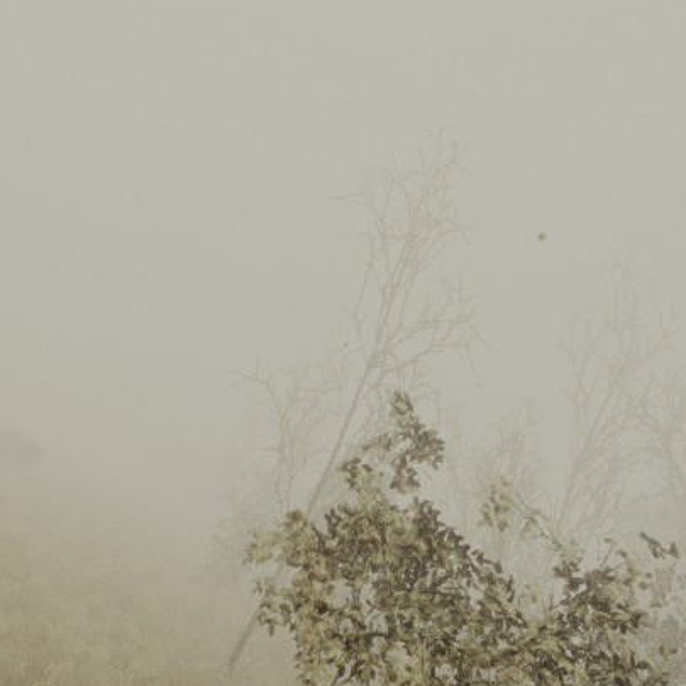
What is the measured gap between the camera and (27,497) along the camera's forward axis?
20.6 m

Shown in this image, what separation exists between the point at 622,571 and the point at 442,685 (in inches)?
1042

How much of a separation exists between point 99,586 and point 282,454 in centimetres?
513

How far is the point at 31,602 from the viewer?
1031cm

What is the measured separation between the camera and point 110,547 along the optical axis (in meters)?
18.1

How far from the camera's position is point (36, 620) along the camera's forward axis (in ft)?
31.3

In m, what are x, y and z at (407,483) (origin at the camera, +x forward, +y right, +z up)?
(5.52, 0.70, -1.43)

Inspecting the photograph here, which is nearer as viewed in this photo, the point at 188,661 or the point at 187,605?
the point at 188,661

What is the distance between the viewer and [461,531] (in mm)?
18588

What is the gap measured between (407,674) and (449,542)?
132 cm

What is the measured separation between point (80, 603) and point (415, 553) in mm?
9294

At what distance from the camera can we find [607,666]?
4359 mm

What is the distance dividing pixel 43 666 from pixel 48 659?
120 millimetres

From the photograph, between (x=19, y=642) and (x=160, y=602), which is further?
(x=160, y=602)

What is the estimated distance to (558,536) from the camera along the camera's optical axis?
56.5 ft

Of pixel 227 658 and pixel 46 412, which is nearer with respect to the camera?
pixel 227 658

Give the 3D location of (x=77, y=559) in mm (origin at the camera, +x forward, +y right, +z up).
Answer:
(15551, -6893, -5753)

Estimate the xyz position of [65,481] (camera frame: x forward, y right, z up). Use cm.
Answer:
(3092, -1436, -733)

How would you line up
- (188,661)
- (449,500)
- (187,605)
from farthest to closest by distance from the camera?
1. (449,500)
2. (187,605)
3. (188,661)

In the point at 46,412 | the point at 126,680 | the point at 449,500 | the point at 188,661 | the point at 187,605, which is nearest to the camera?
the point at 126,680
